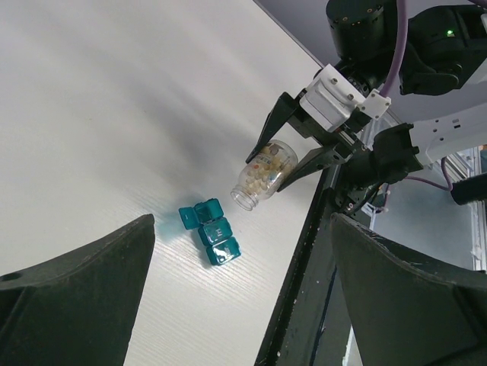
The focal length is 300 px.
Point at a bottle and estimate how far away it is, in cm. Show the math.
Location: (262, 175)
Edges: (237, 203), (290, 148)
Apparent span = √((290 - 237)² + (203 - 148)²) = 76 px
Real span ≈ 10.0 cm
Distance from the camera = focal length × real span / apparent span = 300 × 10.0 / 76 = 39.5 cm
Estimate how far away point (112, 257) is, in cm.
10.2
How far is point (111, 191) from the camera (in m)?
0.370
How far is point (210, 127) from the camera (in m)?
0.482
